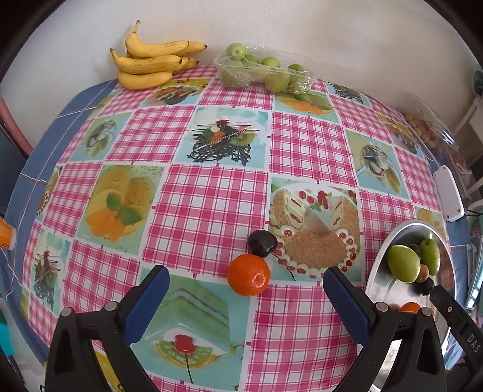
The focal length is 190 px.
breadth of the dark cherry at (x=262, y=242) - 2.5 cm
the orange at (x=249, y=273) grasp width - 3.5 cm
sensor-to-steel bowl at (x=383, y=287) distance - 15.9 cm
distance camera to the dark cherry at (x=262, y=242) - 16.1 cm
